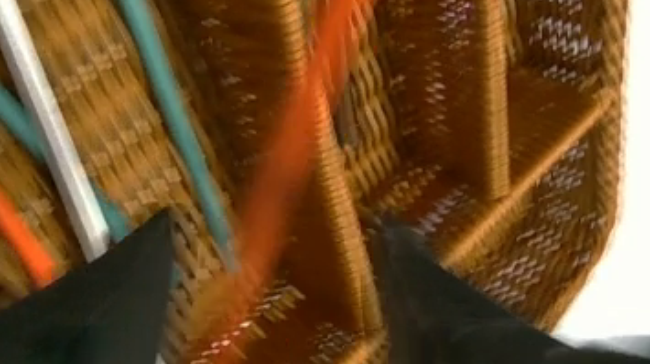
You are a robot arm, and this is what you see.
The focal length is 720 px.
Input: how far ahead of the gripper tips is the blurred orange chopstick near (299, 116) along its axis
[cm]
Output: 6.0 centimeters
